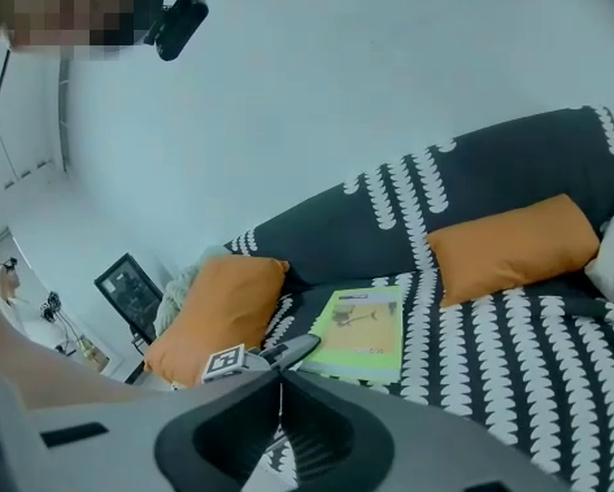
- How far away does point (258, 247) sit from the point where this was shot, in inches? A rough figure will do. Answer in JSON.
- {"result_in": 29}
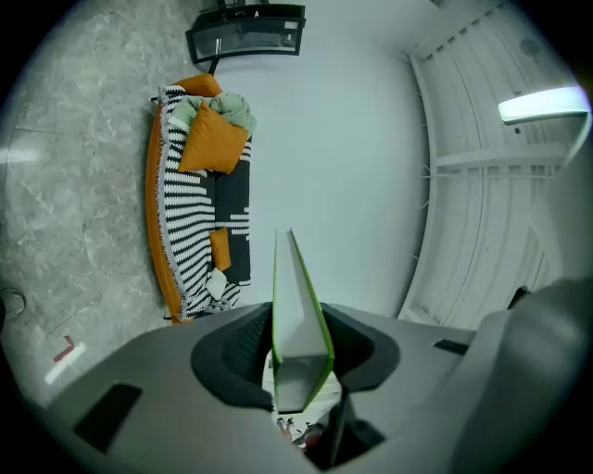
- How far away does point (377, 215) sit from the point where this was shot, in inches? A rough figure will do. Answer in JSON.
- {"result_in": 50}
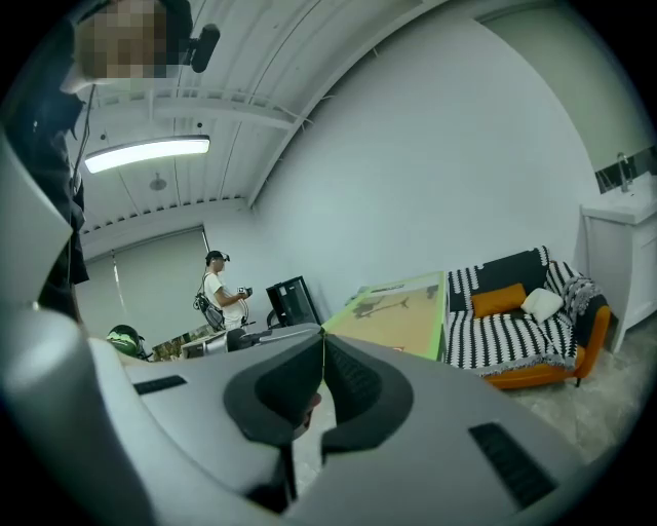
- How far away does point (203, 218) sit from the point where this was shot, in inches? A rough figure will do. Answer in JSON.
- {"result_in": 82}
